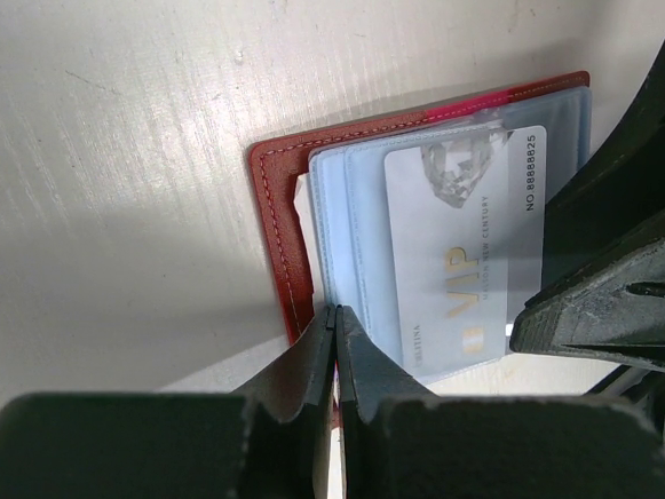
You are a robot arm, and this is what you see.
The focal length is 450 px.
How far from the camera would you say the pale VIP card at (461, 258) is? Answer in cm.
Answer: It's 15.9 cm away.
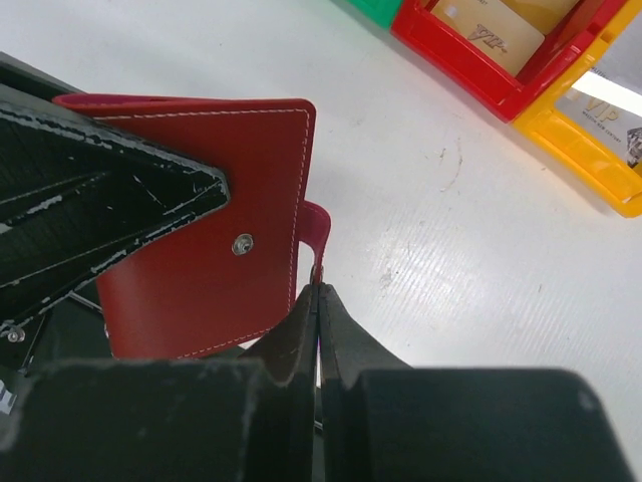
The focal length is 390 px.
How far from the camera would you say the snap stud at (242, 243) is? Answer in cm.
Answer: It's 14.4 cm away.
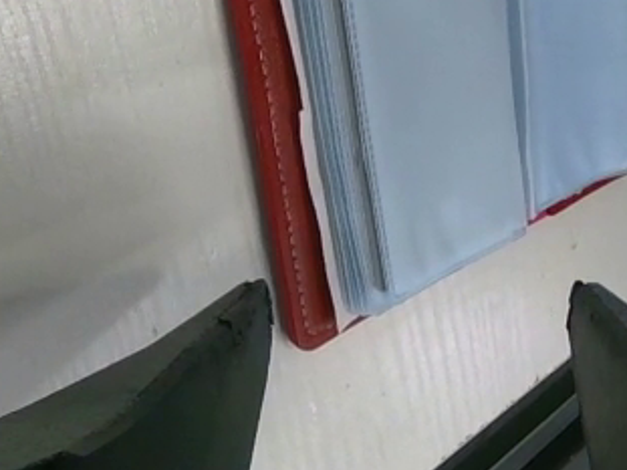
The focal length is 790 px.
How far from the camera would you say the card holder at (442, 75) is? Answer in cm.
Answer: It's 18.8 cm away.
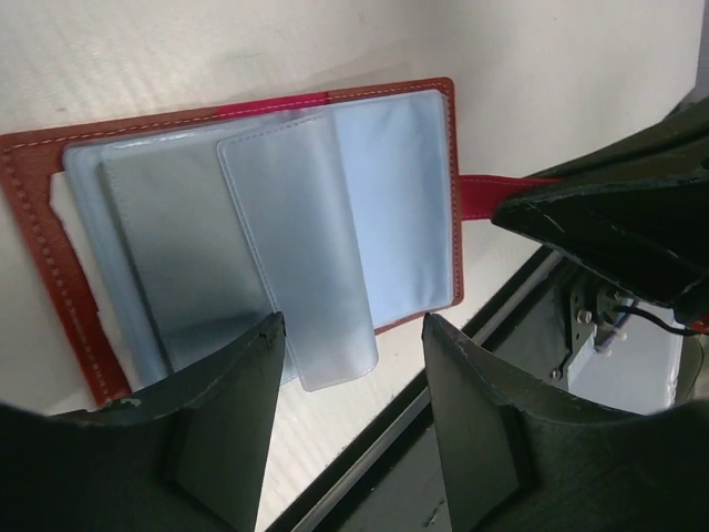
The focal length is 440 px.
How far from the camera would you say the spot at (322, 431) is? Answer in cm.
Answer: It's 19.8 cm away.
